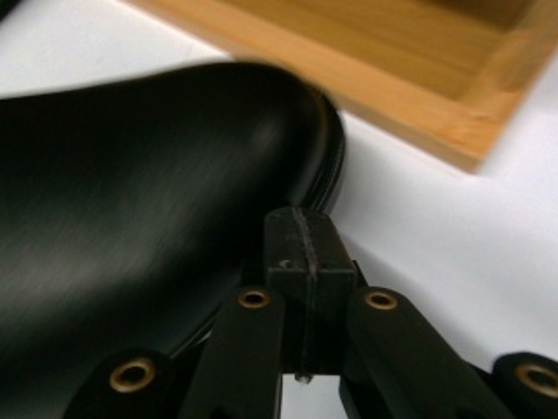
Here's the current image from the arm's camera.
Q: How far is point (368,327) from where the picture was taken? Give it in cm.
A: 6.5
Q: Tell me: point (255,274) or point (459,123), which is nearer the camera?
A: point (255,274)
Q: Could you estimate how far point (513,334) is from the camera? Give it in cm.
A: 12.0
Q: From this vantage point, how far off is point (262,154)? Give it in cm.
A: 12.2
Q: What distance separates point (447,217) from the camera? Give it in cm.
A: 13.8
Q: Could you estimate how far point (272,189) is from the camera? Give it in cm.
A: 12.0
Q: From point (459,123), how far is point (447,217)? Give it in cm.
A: 3.8
